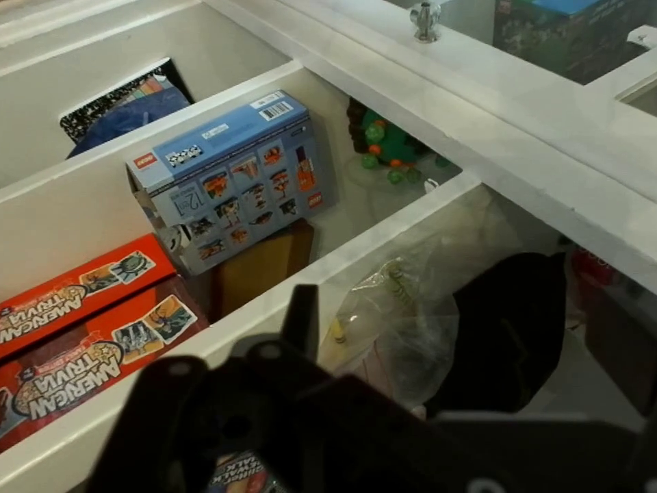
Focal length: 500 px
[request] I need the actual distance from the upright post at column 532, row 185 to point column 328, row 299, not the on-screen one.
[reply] 17.1 centimeters
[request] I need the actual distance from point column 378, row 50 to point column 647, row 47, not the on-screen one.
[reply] 25.1 centimeters
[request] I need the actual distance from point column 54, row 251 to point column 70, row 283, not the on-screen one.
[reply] 3.7 centimeters
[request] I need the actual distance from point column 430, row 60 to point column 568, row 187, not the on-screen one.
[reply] 19.7 centimeters
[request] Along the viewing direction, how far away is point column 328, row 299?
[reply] 37.9 centimeters
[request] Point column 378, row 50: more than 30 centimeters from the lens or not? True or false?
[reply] true
